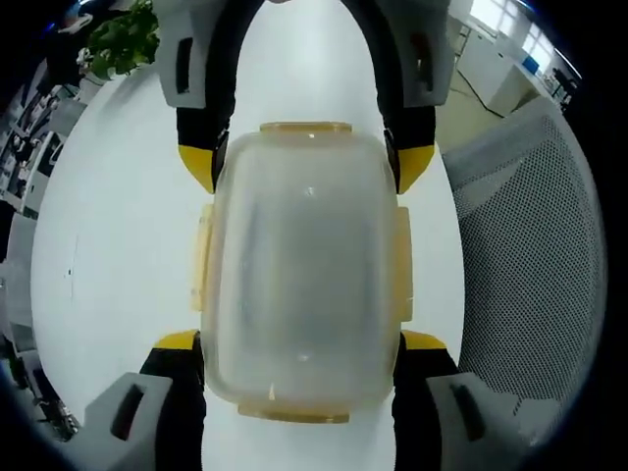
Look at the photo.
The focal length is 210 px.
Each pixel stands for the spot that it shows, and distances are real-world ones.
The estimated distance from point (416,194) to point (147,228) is 30.1 centimetres.
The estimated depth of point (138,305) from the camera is 17.0 centimetres.
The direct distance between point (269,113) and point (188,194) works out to 13.8 centimetres.
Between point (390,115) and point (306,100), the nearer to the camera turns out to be point (390,115).
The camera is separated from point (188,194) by 19.9 centimetres.
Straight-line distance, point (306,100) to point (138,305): 32.5 centimetres.
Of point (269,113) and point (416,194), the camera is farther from point (269,113).
